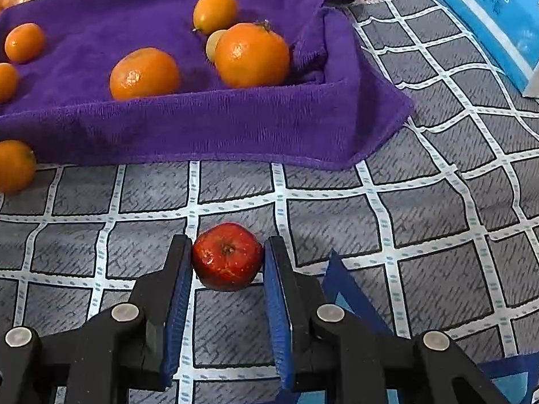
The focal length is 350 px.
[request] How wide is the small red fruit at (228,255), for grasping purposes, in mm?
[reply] 23 millimeters
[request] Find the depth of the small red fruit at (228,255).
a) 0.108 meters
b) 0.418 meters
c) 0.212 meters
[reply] a
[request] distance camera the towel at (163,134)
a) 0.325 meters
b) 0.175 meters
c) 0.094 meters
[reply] b
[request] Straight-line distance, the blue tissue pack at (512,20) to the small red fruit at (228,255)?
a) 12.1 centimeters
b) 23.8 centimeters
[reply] b
